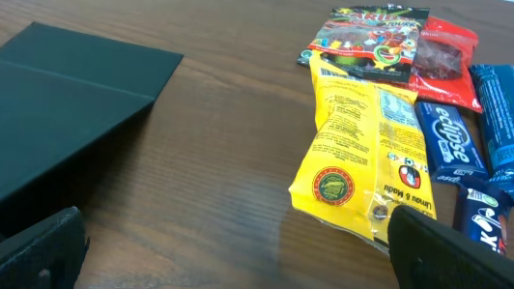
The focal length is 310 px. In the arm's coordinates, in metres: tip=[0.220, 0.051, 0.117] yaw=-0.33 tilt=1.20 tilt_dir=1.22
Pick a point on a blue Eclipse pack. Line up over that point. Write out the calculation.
Blue Eclipse pack: pixel (454, 159)
Where the gripper would land: below the image
Error right in the image ≈ 0.183 m
Error up in the image ≈ 0.109 m
Image right, in the arm's axes = (cos(yaw), sin(yaw)) = (cos(-0.33), sin(-0.33)) = (0.946, -0.324)
Image up, in the arm's axes = (-sin(yaw), cos(yaw)) = (0.324, 0.946)
Move = error right × image right + error up × image up = 0.183 × (0.946, -0.324) + 0.109 × (0.324, 0.946) = (0.208, 0.044) m
Goal = tip + move = (0.220, 0.051) + (0.208, 0.044) = (0.428, 0.095) m
Length of the move = √(0.208² + 0.044²) = 0.213 m
Lined up before the move (within 0.02 m)? 0.213 ≥ 0.02, so no
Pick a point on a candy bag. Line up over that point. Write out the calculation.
Candy bag: pixel (362, 174)
Where the gripper would land: below the image
Error right in the image ≈ 0.094 m
Error up in the image ≈ 0.082 m
Image right, in the arm's axes = (cos(yaw), sin(yaw)) = (cos(-0.33), sin(-0.33)) = (0.946, -0.324)
Image up, in the arm's axes = (-sin(yaw), cos(yaw)) = (0.324, 0.946)
Move = error right × image right + error up × image up = 0.094 × (0.946, -0.324) + 0.082 × (0.324, 0.946) = (0.115, 0.047) m
Goal = tip + move = (0.220, 0.051) + (0.115, 0.047) = (0.335, 0.098) m
Length of the move = √(0.115² + 0.047²) = 0.124 m
Lined up before the move (within 0.02 m)? 0.124 ≥ 0.02, so no
